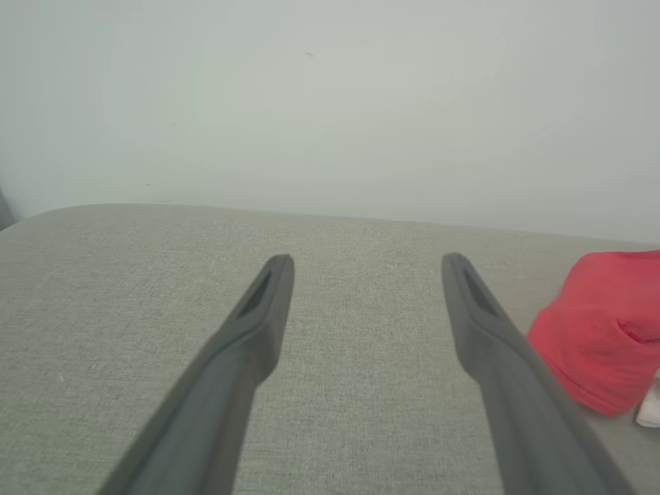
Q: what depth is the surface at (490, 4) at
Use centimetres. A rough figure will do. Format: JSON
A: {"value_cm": 47}
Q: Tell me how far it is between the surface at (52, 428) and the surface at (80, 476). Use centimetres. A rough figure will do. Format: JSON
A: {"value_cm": 4}
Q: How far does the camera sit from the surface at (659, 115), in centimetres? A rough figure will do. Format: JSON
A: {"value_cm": 51}
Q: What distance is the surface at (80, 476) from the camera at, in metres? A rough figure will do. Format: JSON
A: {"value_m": 0.20}
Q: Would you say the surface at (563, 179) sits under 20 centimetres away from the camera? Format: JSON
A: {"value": false}
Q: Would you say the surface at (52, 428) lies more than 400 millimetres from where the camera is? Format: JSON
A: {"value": false}
